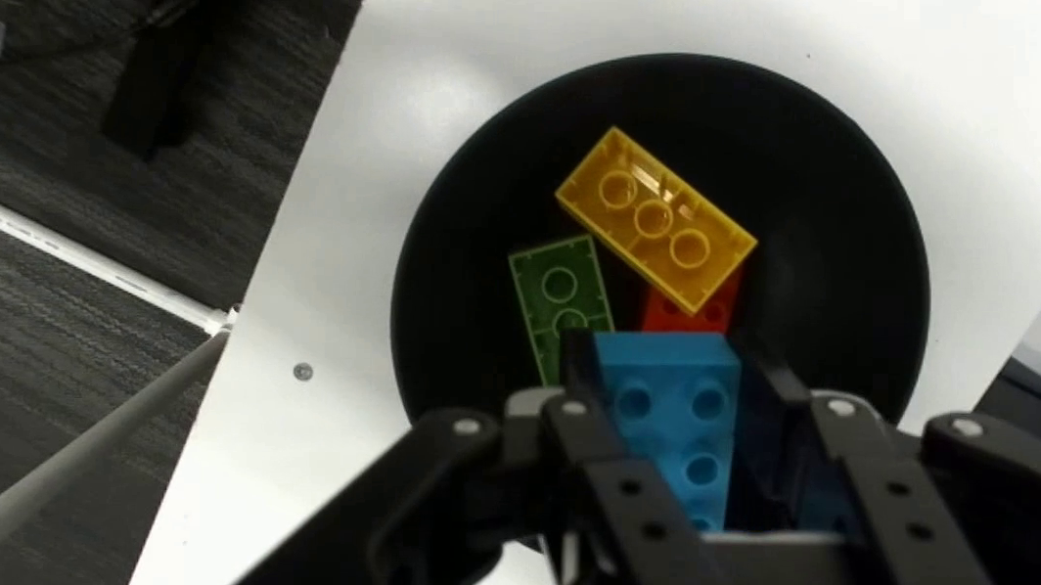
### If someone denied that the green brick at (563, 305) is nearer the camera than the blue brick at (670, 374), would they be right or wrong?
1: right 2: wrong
1: right

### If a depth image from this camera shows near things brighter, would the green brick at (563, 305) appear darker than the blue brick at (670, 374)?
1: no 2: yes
2: yes

